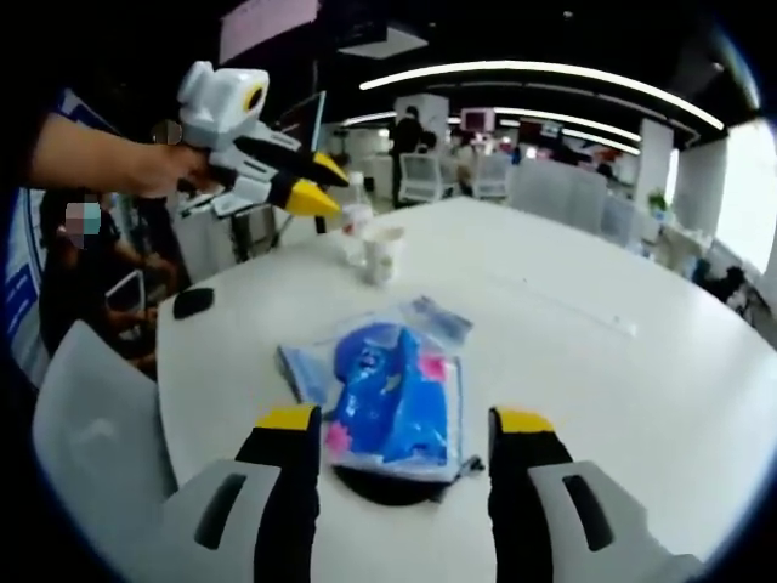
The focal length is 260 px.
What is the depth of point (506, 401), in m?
0.237
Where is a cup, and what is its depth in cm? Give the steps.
Position in the image: (379, 270)
Edge pixels: (383, 227), (383, 286)
Size in the image = 286 − 227 = 59 px
Physical size ≈ 10.3 cm
Distance = focal length × physical size / size in the image = 260 × 10.3 / 59 = 45.4 cm
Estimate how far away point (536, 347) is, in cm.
30.0
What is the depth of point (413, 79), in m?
3.889
